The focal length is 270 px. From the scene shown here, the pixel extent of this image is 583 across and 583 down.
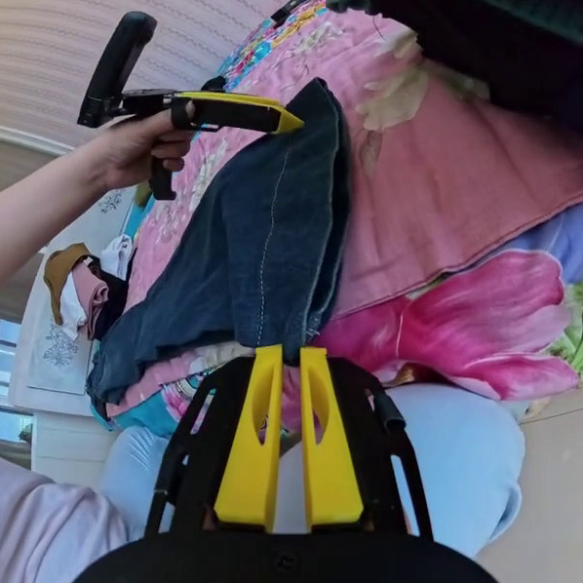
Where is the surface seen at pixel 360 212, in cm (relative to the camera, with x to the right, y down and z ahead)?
(5.5, -6.6, 21.7)

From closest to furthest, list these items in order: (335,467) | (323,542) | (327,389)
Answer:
1. (323,542)
2. (335,467)
3. (327,389)

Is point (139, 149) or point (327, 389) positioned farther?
point (139, 149)

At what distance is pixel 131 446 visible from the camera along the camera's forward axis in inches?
22.66

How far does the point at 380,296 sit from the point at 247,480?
0.16 meters

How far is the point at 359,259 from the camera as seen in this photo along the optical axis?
0.675 ft

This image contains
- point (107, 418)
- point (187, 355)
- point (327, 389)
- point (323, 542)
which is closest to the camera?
point (323, 542)

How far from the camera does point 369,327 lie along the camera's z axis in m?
0.19

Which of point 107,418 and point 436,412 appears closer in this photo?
point 436,412

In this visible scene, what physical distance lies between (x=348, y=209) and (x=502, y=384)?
0.17 m

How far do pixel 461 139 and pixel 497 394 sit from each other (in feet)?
0.60

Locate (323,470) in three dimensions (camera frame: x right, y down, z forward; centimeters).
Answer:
(0.9, 4.6, 6.1)

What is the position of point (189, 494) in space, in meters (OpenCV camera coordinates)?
(-0.026, 0.049, 0.052)

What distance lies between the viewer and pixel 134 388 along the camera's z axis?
596mm

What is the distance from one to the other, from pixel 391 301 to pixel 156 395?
0.52 m

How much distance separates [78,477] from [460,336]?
81.25 inches

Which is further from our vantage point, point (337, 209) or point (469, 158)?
point (337, 209)

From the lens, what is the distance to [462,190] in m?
0.16

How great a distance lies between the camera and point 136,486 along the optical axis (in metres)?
0.45

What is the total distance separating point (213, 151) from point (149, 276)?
15.32 inches

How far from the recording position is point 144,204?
149.9 centimetres

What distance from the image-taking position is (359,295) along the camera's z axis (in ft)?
0.66

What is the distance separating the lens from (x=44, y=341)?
1191mm
